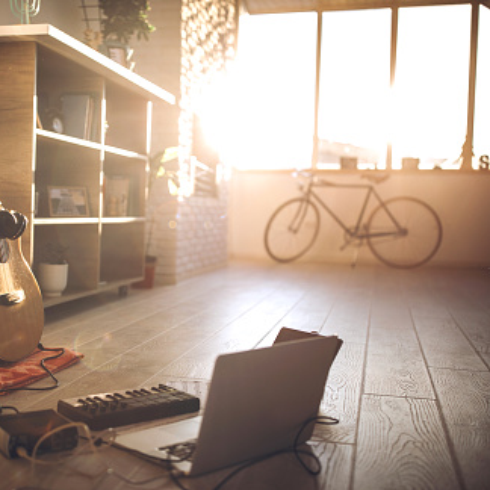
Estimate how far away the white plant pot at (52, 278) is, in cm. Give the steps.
Edges: (52, 263), (52, 297)
Physical span: about 15.2 cm
Span in the image = 297 - 263 = 34 px
Focal length: about 670 px
Distance from the camera = focal length * physical span / span in the image = 670 * 15.2 / 34 = 299.5 cm
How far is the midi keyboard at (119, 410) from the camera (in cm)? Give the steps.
Edges: (65, 417), (197, 397)
Physical span: about 30.2 cm
Span in the image = sqrt((197 - 65)^2 + (417 - 397)^2) = 134 px
Distance from the camera = focal length * physical span / span in the image = 670 * 30.2 / 134 = 151.0 cm
